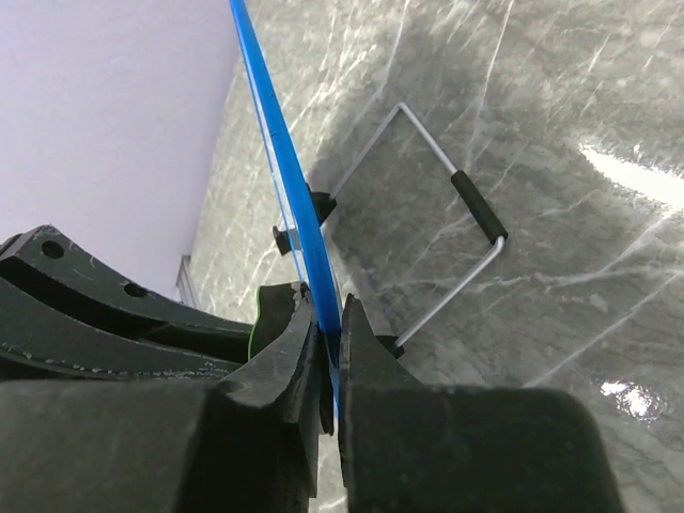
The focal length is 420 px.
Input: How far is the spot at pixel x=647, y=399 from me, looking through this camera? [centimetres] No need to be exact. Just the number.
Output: 17
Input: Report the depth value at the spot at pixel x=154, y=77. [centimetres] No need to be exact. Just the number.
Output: 70
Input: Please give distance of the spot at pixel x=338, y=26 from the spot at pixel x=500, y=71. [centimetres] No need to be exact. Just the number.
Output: 23
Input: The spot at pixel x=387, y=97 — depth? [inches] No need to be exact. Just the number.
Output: 13
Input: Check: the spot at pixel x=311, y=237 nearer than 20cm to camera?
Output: yes
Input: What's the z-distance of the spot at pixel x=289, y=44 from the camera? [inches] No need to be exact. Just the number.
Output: 20
